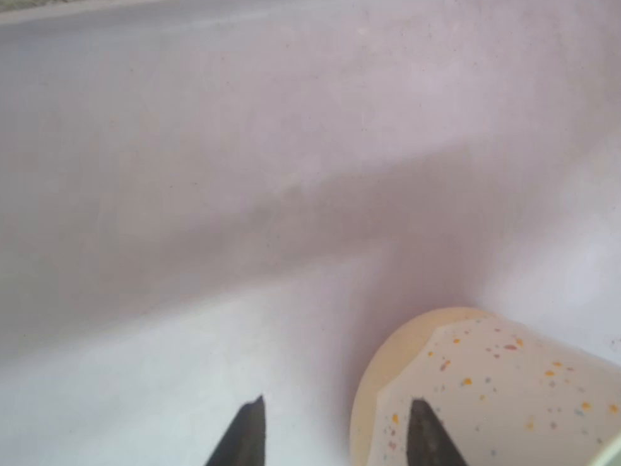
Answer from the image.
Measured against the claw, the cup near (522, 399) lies right.
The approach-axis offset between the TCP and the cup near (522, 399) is 1 cm.
